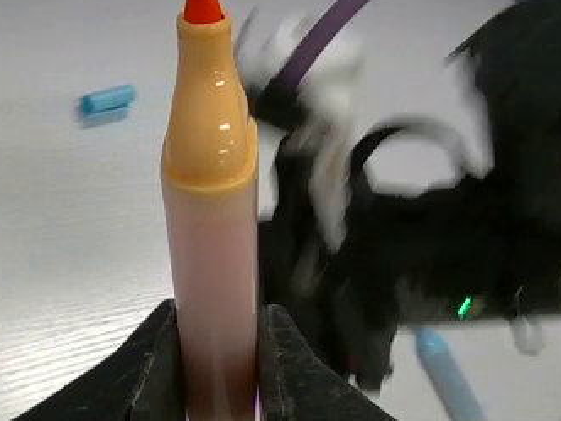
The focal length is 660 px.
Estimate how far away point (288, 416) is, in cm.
8.3
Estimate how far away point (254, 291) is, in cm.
11.7
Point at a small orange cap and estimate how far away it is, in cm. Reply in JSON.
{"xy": [201, 4], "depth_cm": 8.7}
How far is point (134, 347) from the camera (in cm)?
10.9
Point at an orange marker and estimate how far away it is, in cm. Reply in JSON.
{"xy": [208, 147], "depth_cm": 9.3}
